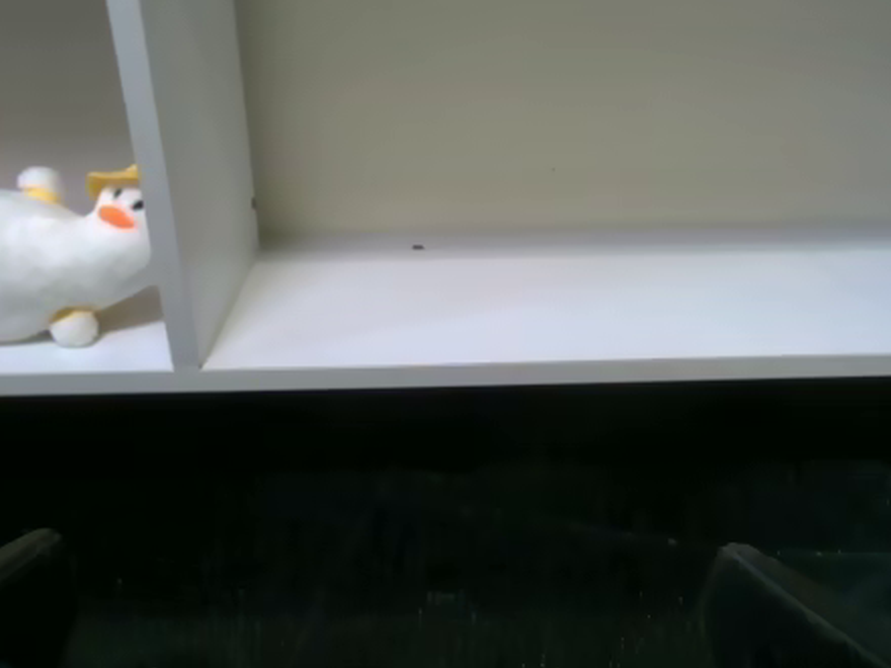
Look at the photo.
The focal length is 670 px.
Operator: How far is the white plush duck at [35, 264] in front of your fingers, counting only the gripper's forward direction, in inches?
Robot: 8.7 in
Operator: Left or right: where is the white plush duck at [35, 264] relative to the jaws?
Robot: left
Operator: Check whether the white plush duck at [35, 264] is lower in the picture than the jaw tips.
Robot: no
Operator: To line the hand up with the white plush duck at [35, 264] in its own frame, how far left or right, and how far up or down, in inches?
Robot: 6.9 in left, 1.7 in down
